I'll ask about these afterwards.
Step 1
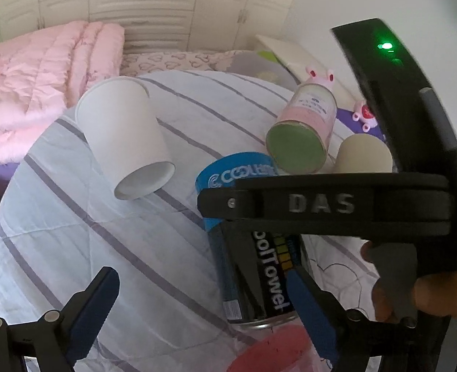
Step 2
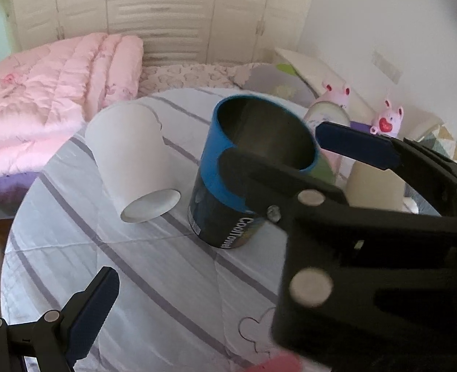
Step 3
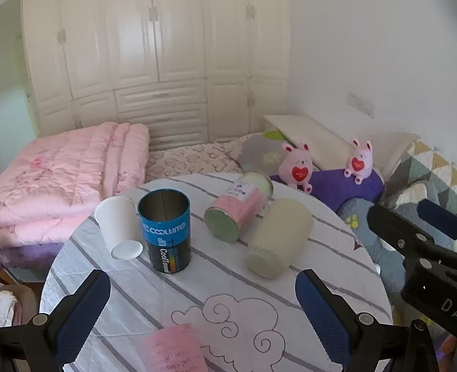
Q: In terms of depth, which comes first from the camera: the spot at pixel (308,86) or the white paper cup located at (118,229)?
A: white paper cup located at (118,229)
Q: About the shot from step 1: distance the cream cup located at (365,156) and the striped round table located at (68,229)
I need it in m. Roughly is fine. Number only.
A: 0.29
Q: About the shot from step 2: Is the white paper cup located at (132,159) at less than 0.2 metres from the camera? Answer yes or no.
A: yes
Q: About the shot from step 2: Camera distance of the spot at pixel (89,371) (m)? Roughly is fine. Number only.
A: 0.10
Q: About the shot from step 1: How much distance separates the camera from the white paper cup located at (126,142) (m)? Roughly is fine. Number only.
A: 0.14
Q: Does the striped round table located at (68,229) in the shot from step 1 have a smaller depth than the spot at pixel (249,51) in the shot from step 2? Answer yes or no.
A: yes
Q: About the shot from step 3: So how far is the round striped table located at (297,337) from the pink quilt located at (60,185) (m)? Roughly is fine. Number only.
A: 0.97
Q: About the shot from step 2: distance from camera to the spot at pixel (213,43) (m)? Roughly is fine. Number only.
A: 1.56
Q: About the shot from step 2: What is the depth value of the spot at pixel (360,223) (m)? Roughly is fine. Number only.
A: 0.05
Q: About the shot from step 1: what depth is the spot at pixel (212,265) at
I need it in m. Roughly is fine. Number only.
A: 0.17
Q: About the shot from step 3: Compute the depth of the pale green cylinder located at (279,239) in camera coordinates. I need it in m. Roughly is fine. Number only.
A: 0.29
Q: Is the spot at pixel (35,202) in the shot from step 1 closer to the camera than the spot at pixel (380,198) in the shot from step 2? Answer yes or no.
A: yes
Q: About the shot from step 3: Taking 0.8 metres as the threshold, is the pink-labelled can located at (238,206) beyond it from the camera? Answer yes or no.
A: no
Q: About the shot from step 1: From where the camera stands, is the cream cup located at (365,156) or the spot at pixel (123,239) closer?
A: spot at pixel (123,239)
